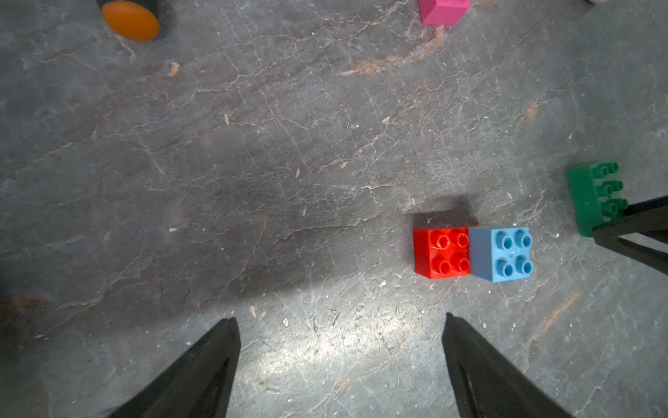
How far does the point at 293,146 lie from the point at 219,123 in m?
0.047

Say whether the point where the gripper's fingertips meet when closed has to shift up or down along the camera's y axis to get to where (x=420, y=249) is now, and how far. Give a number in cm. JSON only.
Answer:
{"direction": "up", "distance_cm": 2.0}

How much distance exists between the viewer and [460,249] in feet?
0.536

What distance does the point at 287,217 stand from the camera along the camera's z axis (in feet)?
0.501

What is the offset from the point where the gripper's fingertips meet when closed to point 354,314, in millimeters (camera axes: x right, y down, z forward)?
(12, 21, 66)

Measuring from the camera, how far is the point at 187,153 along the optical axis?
14.0 cm

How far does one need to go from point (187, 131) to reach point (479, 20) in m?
0.252

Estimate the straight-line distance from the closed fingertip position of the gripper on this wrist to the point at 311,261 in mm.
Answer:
64

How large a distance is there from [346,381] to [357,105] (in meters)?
0.180

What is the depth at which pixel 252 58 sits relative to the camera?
153 mm

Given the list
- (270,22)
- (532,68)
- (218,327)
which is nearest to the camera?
(218,327)

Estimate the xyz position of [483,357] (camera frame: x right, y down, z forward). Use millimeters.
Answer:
(45, 44, 71)

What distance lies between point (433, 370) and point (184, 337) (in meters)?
0.171

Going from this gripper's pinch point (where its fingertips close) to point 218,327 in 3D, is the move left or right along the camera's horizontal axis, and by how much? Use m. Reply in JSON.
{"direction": "left", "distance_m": 0.043}

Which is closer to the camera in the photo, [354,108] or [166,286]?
[166,286]

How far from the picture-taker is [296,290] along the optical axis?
0.152m

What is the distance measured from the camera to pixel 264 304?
0.480 feet

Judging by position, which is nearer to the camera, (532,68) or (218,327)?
(218,327)

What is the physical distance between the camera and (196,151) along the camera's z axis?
141mm

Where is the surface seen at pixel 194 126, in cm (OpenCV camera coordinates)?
(-8.7, -4.4, 14.1)

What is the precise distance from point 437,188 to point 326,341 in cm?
13.3

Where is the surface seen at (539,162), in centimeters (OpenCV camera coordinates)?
(18.7, -3.6, 21.5)

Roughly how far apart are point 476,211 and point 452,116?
0.076 metres

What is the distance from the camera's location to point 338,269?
0.160m

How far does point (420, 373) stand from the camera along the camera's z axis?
0.172m

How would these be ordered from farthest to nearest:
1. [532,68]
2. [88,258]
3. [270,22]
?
1. [532,68]
2. [270,22]
3. [88,258]

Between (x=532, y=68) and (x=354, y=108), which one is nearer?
(x=354, y=108)
